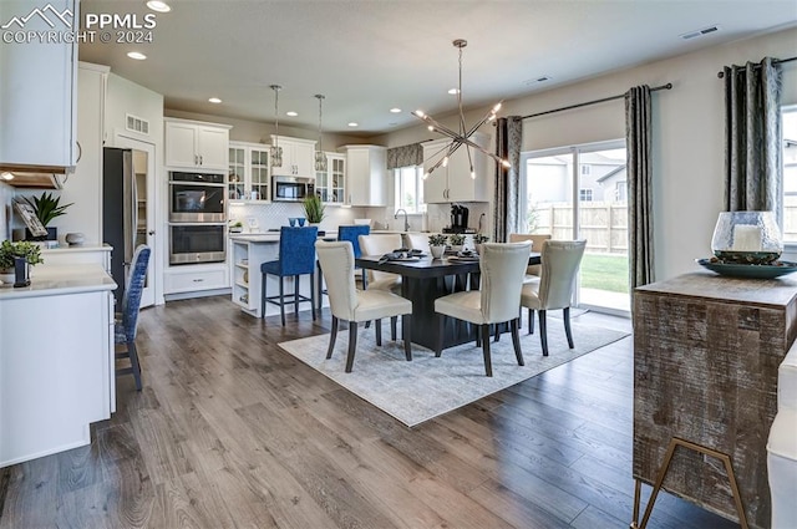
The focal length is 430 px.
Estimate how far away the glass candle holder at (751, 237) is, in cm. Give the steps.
Opposite edges: (711, 237), (782, 237)
Physical size ≈ 27.2 cm
Apparent size = 782 - 711 = 71 px
Depth = focal length * physical size / apparent size = 430 * 27.2 / 71 = 164.7 cm
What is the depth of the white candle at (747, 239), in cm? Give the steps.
Opposite edges: (732, 238), (762, 238)
Physical size ≈ 11.5 cm
Apparent size = 762 - 732 = 30 px
Depth = focal length * physical size / apparent size = 430 * 11.5 / 30 = 164.8 cm
